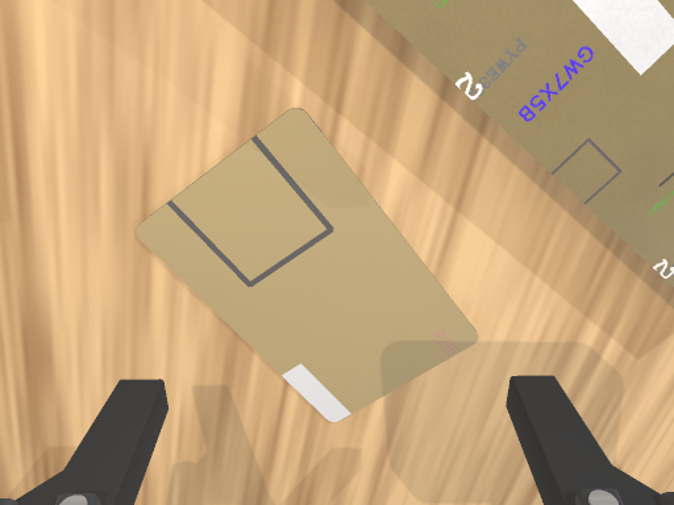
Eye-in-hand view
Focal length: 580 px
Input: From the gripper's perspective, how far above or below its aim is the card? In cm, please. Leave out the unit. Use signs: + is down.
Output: -1.4
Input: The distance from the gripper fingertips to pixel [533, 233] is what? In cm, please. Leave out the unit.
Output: 6.7
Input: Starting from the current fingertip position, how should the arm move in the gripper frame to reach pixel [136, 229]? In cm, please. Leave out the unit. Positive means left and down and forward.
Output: (5.1, -2.6, 3.3)
